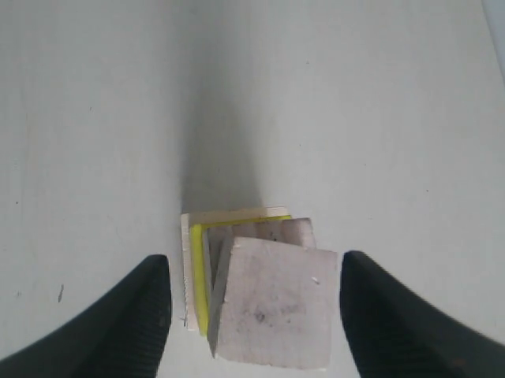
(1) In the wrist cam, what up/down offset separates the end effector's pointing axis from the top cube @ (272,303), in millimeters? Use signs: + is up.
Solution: -16
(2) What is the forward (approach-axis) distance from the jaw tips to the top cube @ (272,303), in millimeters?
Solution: 10
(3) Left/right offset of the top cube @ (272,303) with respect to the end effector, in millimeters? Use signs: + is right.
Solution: 6
